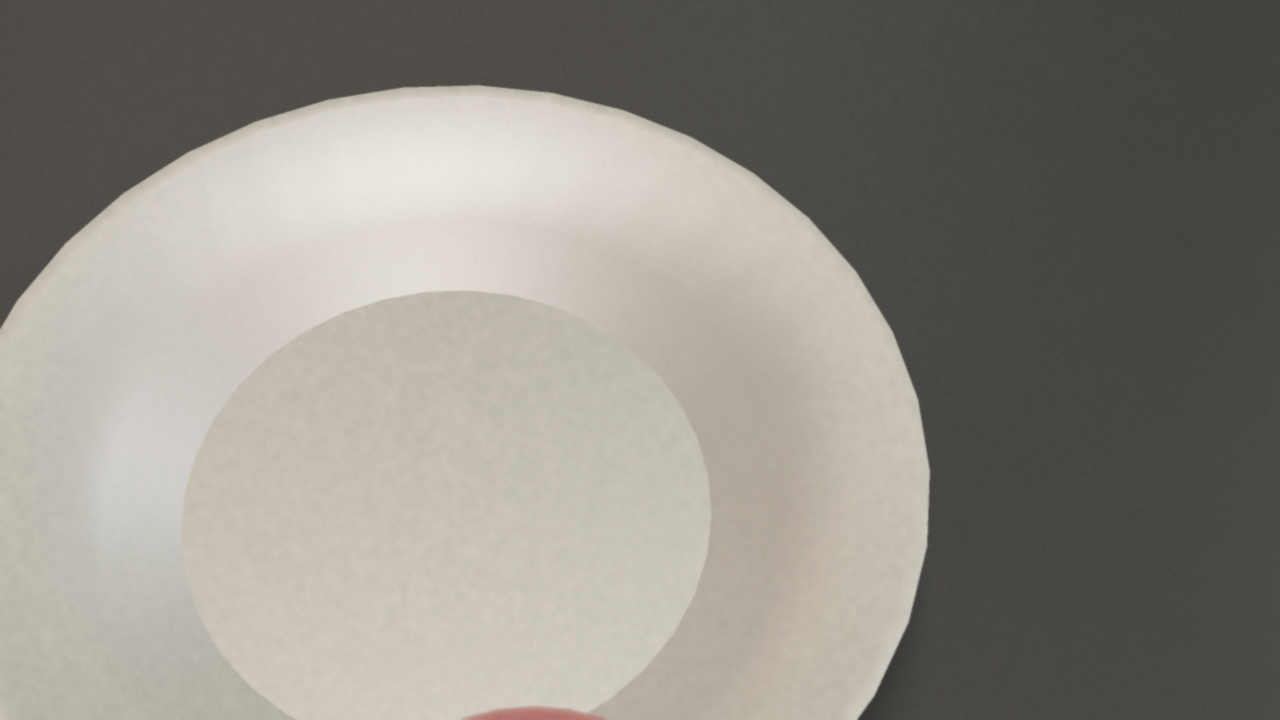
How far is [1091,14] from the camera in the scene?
0.421 m

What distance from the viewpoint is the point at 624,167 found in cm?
37.1

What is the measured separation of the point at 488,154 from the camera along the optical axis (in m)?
0.374

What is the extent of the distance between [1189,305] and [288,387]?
176 mm

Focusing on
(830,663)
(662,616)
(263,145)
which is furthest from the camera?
(263,145)

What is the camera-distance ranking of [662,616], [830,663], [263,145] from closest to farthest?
[830,663] → [662,616] → [263,145]

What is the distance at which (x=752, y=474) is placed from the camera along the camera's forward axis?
1.135 feet

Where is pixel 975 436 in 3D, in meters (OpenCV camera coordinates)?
(0.063, 0.014, 0.360)

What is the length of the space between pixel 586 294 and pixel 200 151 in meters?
0.079

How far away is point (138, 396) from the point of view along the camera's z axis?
0.349m

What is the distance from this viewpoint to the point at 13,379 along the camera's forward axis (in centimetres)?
33.9

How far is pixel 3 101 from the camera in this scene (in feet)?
1.314

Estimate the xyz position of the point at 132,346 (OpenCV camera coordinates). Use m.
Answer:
(-0.093, -0.002, 0.352)

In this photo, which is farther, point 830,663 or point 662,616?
point 662,616

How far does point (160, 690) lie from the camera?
0.318 metres

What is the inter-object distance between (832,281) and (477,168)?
7.4 centimetres

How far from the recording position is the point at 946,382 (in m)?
0.367

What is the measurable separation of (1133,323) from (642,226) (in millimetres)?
98

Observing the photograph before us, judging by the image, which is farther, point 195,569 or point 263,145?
point 263,145

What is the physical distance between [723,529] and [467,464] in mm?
48

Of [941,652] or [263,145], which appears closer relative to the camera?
[941,652]

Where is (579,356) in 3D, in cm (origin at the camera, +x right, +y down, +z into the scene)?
(-1.2, -0.1, 36.3)
